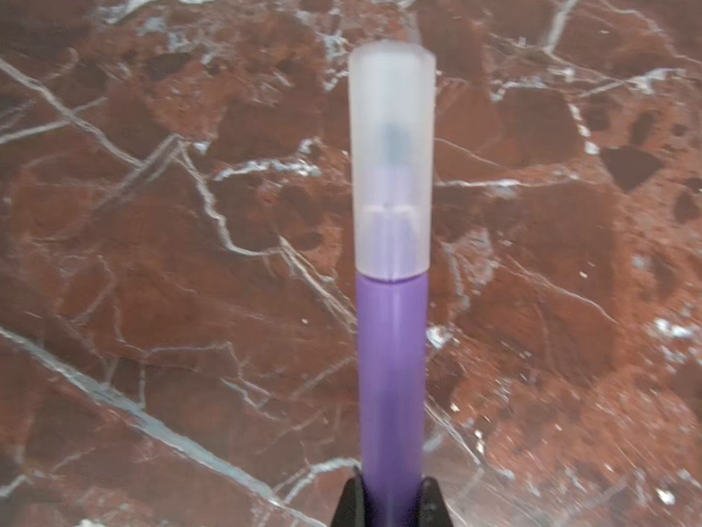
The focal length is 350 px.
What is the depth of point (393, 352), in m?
0.07
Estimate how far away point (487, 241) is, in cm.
17.6
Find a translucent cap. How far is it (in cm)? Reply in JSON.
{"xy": [390, 69], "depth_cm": 5.7}
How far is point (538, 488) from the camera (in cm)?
16.1
